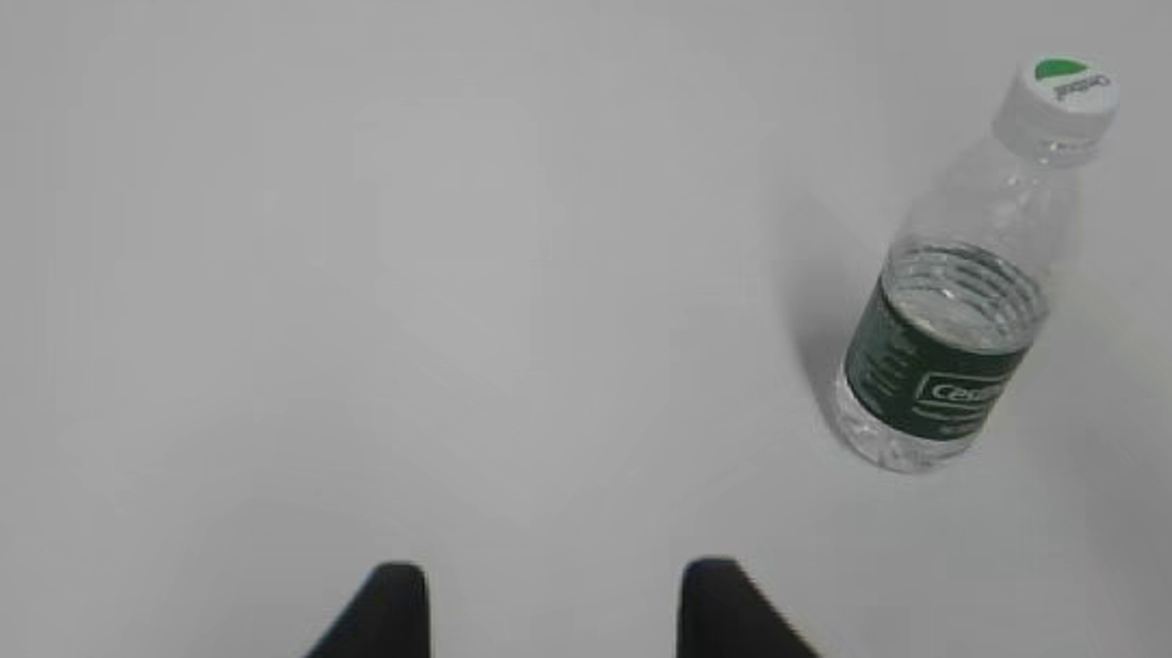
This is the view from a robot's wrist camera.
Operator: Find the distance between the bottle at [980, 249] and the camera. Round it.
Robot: 38cm
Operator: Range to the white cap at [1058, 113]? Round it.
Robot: 34cm
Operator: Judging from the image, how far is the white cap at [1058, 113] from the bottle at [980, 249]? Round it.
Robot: 6cm
